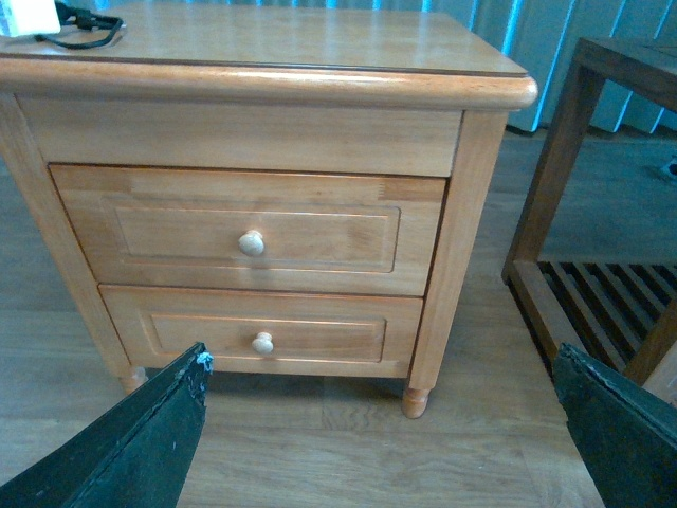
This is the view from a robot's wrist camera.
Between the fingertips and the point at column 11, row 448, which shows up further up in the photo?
the fingertips
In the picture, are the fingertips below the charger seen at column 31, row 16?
yes
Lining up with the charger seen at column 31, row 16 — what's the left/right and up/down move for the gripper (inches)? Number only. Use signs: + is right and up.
(-10.5, 2.8)
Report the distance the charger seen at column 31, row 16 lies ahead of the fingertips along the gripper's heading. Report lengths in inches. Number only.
12.9
